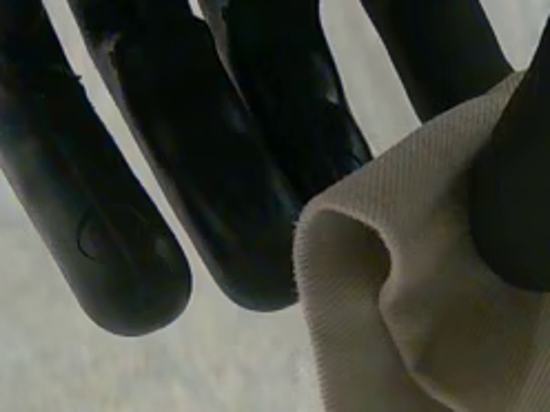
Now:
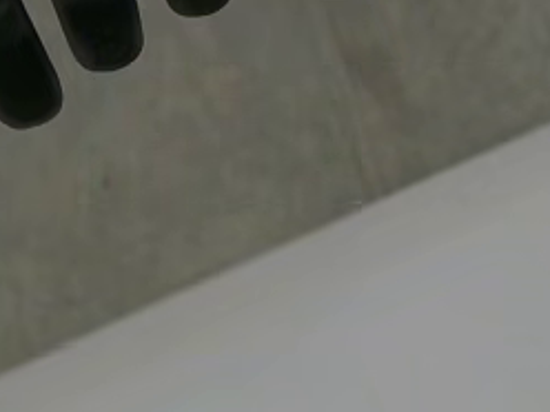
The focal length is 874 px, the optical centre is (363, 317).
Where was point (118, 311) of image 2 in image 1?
out of view
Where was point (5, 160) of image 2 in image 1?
out of view
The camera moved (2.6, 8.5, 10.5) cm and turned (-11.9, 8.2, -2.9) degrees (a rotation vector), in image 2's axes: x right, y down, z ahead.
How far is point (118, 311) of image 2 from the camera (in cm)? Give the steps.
Match in image 1: out of view, so can't triangulate
Depth by eye ≈ 72.0 cm
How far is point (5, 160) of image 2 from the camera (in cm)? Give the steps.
Match in image 1: out of view, so can't triangulate
Depth by eye ≈ 66.7 cm
